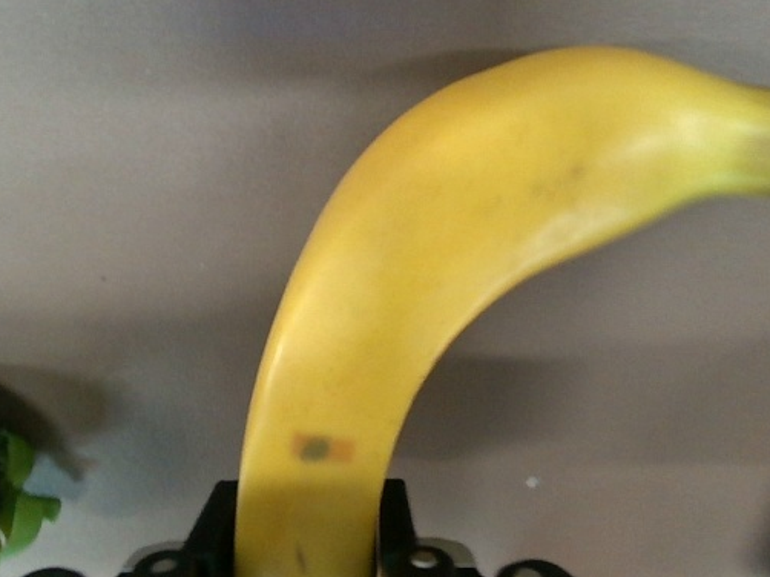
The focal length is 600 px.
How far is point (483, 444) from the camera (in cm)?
17.8
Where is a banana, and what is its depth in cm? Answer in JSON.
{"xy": [546, 155], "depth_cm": 10.2}
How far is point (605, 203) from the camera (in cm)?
10.6
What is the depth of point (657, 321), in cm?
14.9
